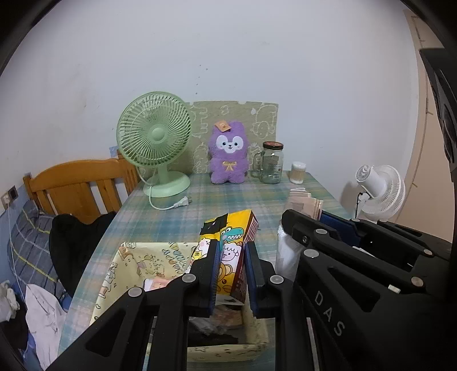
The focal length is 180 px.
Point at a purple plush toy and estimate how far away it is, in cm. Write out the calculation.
Pixel: (227, 146)
Endpoints: (209, 152), (247, 152)
Size in pixels = 247 - 209 = 38 px
Real size ≈ 13.0 cm
Distance = focal length * real size / size in pixels = 180 * 13.0 / 38 = 61.6 cm
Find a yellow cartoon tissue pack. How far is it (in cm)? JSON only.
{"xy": [234, 228], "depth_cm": 13.2}
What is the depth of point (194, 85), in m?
0.52
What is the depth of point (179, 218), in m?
0.45
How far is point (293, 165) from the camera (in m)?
0.61
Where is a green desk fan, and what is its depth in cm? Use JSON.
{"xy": [153, 134], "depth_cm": 39.3}
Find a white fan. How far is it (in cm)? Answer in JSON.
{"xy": [368, 178], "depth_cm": 57.3}
